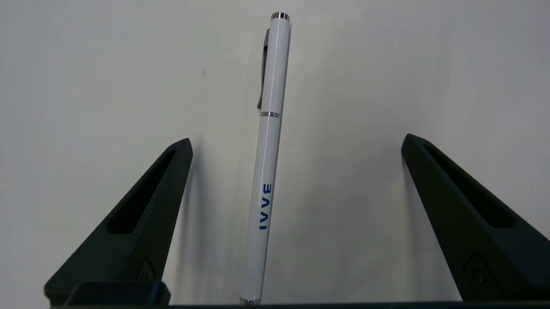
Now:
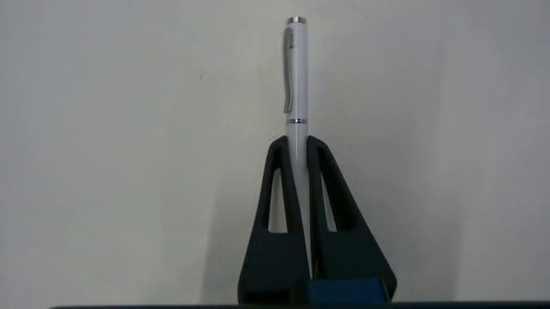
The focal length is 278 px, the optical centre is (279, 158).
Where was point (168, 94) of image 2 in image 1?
[175, 100]
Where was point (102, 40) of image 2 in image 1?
[114, 49]
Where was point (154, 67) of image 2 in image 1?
[162, 75]
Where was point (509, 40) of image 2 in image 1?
[501, 46]
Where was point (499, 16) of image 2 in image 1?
[491, 24]
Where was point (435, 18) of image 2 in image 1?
[429, 26]
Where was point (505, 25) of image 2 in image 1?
[496, 33]
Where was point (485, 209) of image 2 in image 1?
hidden
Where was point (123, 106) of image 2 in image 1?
[133, 112]
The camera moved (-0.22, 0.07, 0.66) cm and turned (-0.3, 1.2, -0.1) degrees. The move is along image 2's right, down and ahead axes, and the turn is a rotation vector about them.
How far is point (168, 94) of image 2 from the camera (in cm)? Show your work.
Match in image 1: (175, 100)
Lens distortion: small
Corrected for the turn = (175, 100) rotated by (0.3, -1.2, 0.1) degrees = (168, 98)
Shift in y = 98 - 94 = 4 px, too small to triangulate
Estimated depth ≈ 13.0 cm
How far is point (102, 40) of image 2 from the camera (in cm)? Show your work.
Match in image 1: (114, 49)
Lens distortion: small
Corrected for the turn = (114, 49) rotated by (0.3, -1.2, 0.1) degrees = (106, 46)
Shift in y = 46 - 40 = 6 px, too small to triangulate
Estimated depth ≈ 13.3 cm
